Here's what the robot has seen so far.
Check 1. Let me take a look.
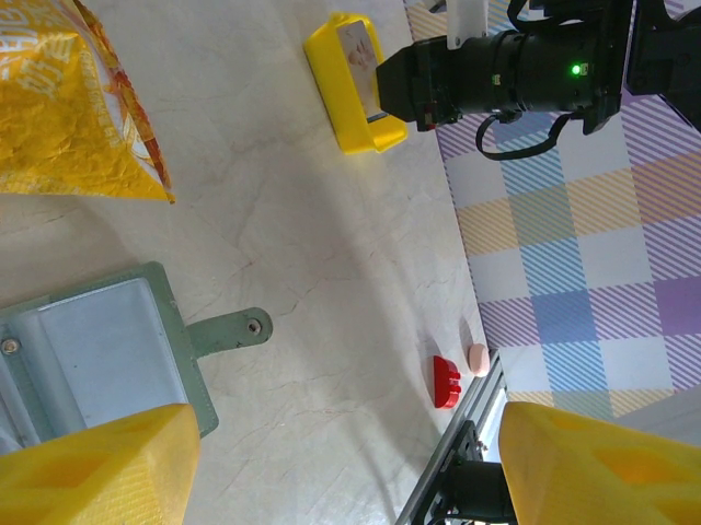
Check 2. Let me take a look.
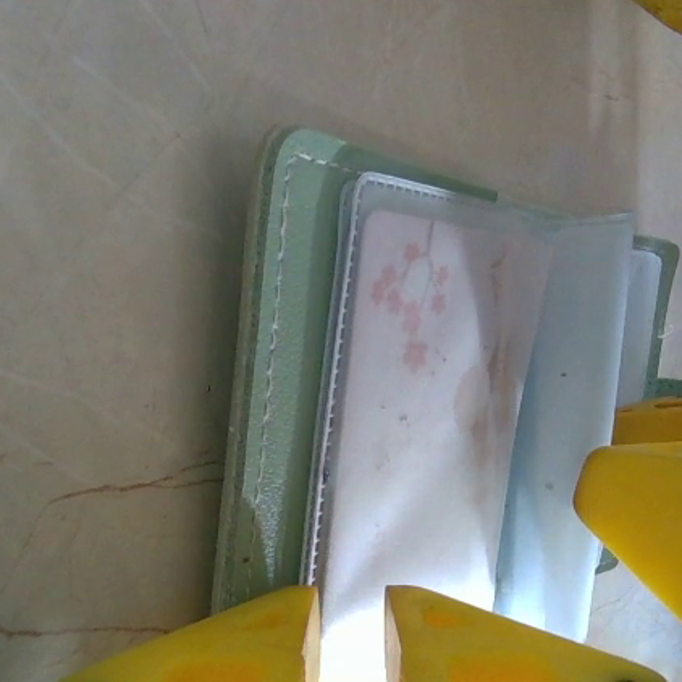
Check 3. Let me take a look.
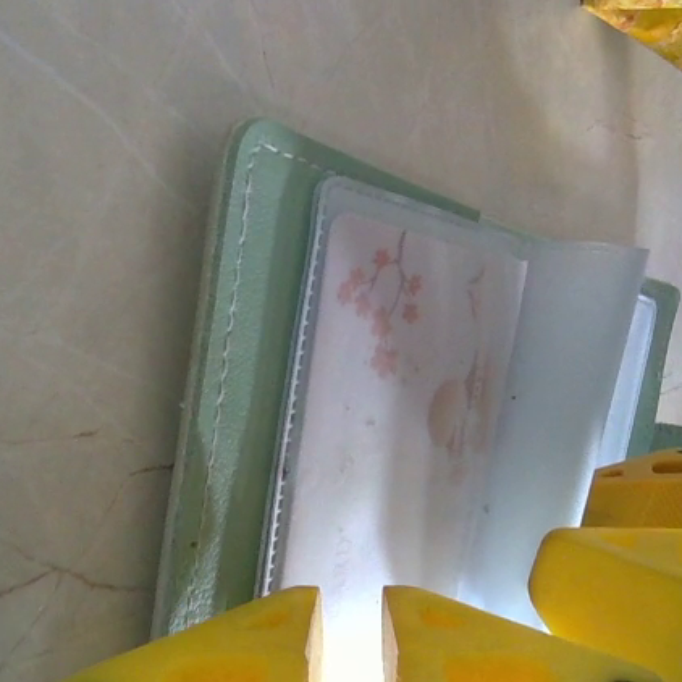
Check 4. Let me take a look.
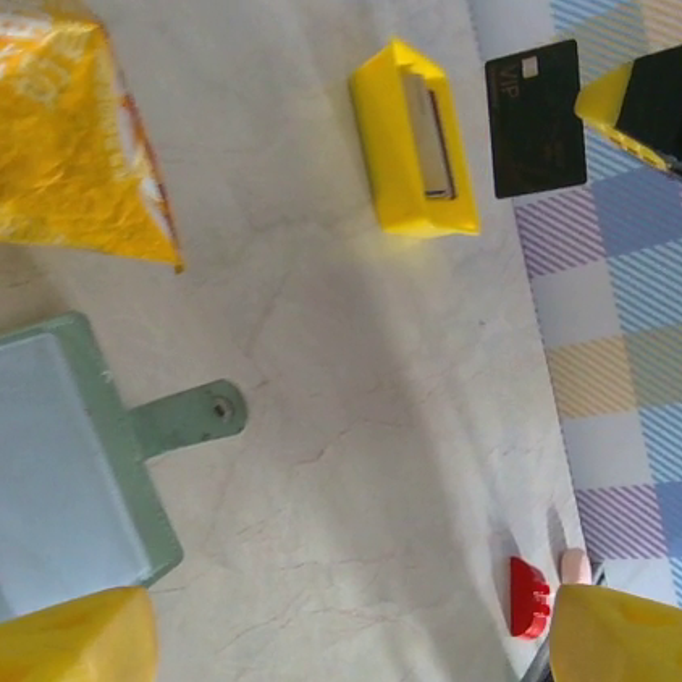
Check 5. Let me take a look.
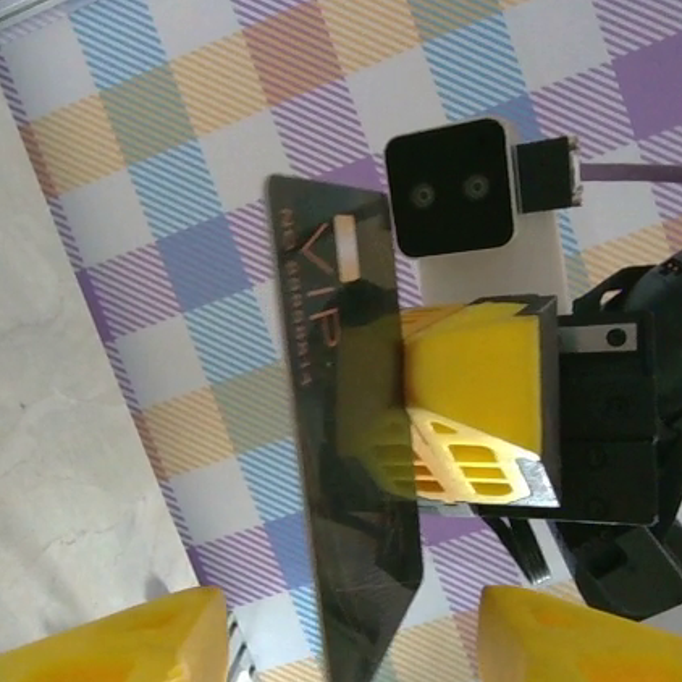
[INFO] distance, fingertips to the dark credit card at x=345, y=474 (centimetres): 2.3
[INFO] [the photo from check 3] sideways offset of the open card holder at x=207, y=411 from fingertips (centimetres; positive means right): -1.9
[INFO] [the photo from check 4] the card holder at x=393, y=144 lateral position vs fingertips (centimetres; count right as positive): 3.2
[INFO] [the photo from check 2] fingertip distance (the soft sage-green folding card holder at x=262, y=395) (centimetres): 3.8
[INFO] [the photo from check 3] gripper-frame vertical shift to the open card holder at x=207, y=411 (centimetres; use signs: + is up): 3.3
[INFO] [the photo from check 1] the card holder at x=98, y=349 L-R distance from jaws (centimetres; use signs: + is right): -11.6
